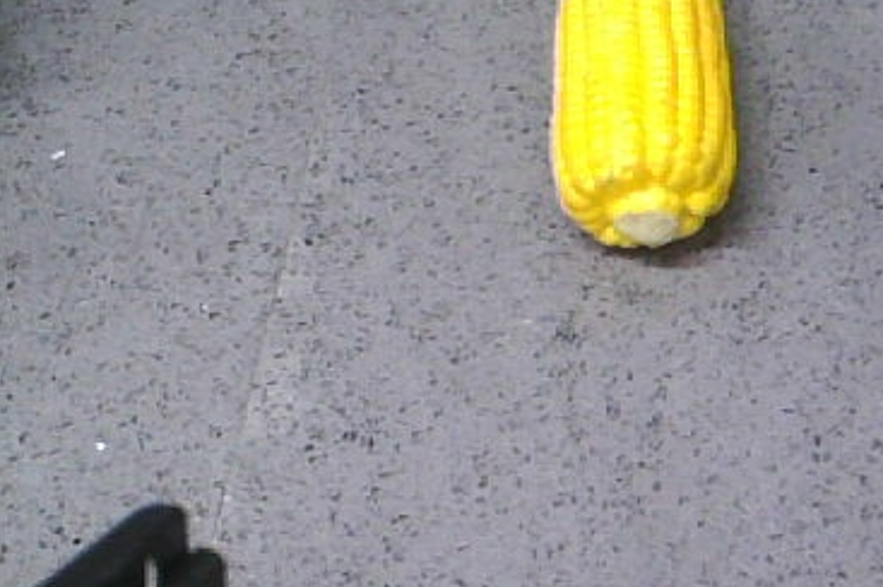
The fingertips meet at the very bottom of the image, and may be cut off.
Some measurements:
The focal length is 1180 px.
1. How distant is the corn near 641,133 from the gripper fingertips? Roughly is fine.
21 centimeters
